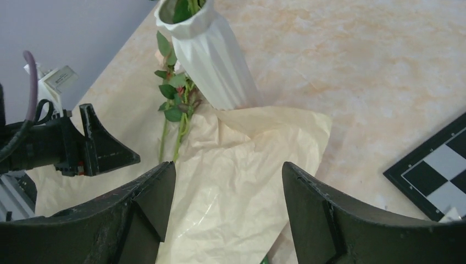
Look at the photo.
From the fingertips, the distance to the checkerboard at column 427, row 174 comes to 30 centimetres.
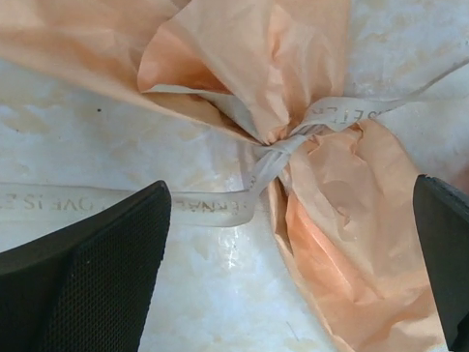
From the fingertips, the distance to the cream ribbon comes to 17 centimetres.
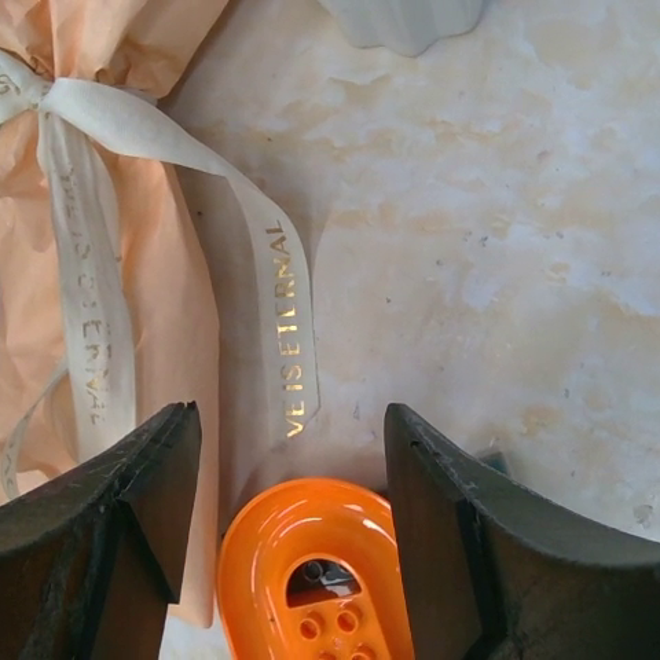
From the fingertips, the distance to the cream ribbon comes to 14 centimetres.
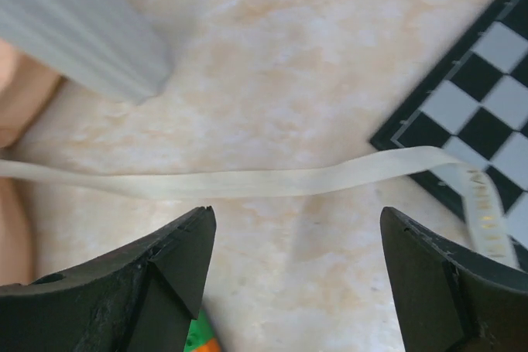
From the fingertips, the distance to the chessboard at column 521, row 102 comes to 24 centimetres.
